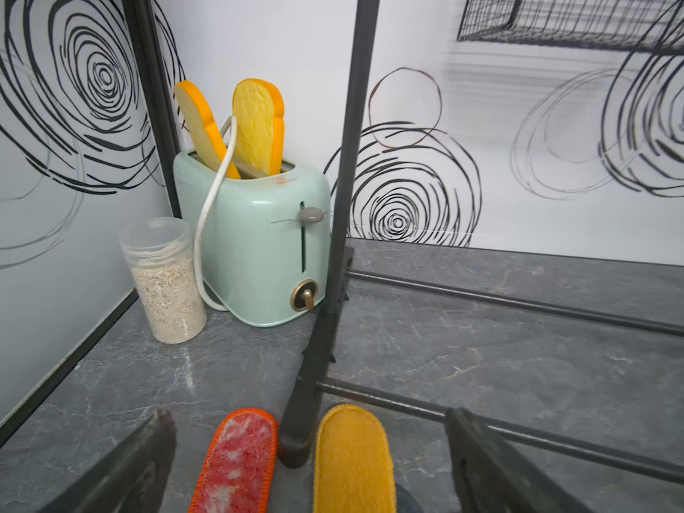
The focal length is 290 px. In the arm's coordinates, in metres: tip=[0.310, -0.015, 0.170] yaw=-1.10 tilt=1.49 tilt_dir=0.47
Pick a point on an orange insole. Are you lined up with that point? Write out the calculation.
Orange insole: pixel (353, 462)
Going straight down, the gripper lands: below the picture
Error right in the picture ≈ 0.043 m
Error up in the picture ≈ 0.062 m
Picture right, in the arm's axes = (cos(yaw), sin(yaw)) = (cos(-1.10), sin(-1.10)) = (0.454, -0.891)
Picture up, in the arm's axes = (-sin(yaw), cos(yaw)) = (0.891, 0.454)
Move = error right × picture right + error up × picture up = 0.043 × (0.454, -0.891) + 0.062 × (0.891, 0.454) = (0.075, -0.010) m
New position = tip + move = (0.310, -0.015) + (0.075, -0.010) = (0.385, -0.025) m
Distance to move = √(0.075² + (-0.010)²) = 0.076 m
Lined up (within 0.02 m)? 0.076 ≥ 0.02, so no
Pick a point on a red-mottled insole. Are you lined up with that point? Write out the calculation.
Red-mottled insole: pixel (240, 462)
Going straight down, the gripper lands: below the picture
Error right in the picture ≈ -0.049 m
Error up in the picture ≈ 0.062 m
Picture right, in the arm's axes = (cos(yaw), sin(yaw)) = (cos(-1.10), sin(-1.10)) = (0.454, -0.891)
Picture up, in the arm's axes = (-sin(yaw), cos(yaw)) = (0.891, 0.454)
Move = error right × picture right + error up × picture up = -0.049 × (0.454, -0.891) + 0.062 × (0.891, 0.454) = (0.033, 0.072) m
New position = tip + move = (0.310, -0.015) + (0.033, 0.072) = (0.343, 0.057) m
Distance to move = √(0.033² + 0.072²) = 0.079 m
Lined up (within 0.02 m)? 0.079 ≥ 0.02, so no
